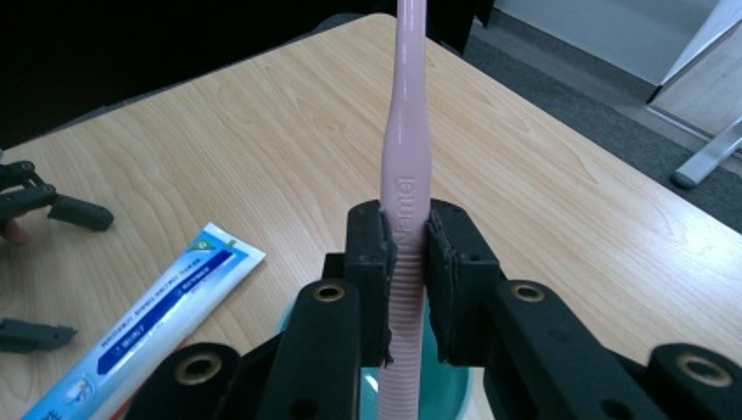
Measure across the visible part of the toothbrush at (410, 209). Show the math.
Physical size ≈ 1.2 cm
Edges: (381, 208), (430, 211)
Size in pixels = √((430 - 381)² + (211 - 208)²) = 49 px
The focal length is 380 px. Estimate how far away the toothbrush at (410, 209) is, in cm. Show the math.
Depth = focal length · physical size / size in pixels = 380 · 1.2 / 49 = 9.3 cm
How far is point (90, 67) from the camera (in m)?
0.673
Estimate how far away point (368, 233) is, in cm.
8.7
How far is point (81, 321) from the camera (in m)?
0.273
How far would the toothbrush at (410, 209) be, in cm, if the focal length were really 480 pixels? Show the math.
Depth = focal length · physical size / size in pixels = 480 · 1.2 / 49 = 11.8 cm
